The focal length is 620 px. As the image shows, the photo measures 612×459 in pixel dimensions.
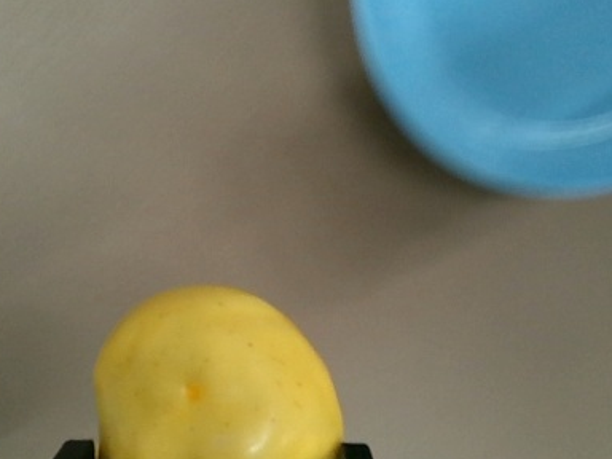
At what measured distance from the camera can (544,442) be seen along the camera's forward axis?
0.38 meters

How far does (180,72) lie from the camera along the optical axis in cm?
27.0

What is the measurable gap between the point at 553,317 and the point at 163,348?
262 mm

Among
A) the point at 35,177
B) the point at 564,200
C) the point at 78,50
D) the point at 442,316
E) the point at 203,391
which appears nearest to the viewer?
the point at 203,391

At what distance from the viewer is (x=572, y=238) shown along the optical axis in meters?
0.32

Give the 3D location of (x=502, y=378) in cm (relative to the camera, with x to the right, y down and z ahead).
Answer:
(11.2, 8.6, 35.9)

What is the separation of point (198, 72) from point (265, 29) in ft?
0.11

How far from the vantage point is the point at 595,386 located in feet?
1.20

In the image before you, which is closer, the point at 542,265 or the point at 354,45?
the point at 354,45

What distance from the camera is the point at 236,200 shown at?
0.979 ft

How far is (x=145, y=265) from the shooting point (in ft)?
1.02

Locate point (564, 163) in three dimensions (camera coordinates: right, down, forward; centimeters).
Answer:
(11.6, -3.0, 28.6)

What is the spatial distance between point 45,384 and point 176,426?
9.53 inches

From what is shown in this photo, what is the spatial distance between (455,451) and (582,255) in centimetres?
14.5

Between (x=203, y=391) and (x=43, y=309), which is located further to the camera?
(x=43, y=309)

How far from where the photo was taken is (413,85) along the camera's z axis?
267 millimetres

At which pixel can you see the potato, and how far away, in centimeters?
[217,445], 13.5 centimeters

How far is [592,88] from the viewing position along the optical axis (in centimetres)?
28.1
